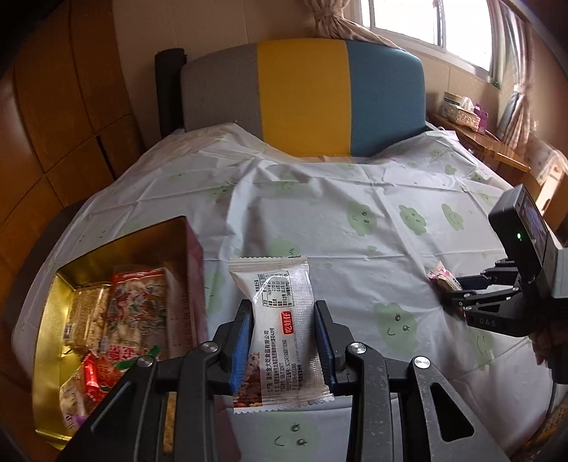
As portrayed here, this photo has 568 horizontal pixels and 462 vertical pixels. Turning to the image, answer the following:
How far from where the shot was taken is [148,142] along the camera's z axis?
112.7cm

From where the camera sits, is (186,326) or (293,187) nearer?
(186,326)

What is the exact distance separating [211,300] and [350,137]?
0.862 meters

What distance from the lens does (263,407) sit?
0.278ft

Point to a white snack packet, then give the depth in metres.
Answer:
(280, 331), 0.106 metres

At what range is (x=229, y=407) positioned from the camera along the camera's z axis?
149mm

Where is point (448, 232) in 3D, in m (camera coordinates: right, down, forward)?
(0.266, -0.024, 0.275)

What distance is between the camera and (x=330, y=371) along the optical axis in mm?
69

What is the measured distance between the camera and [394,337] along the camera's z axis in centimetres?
18.4

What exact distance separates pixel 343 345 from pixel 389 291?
17.0 cm

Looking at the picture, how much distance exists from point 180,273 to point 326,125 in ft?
2.730

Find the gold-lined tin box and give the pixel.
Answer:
(57, 327)

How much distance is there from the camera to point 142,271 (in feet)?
0.796

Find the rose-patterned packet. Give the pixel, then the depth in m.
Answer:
[442,275], 0.216 m

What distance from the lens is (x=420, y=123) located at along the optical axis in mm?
708

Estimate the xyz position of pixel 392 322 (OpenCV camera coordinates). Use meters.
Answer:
(0.114, 0.076, 0.195)

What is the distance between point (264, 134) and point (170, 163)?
49.7cm

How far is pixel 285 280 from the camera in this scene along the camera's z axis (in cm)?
12.3

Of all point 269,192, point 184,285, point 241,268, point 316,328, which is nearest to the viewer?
point 316,328

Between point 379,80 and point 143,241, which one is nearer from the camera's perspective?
point 143,241
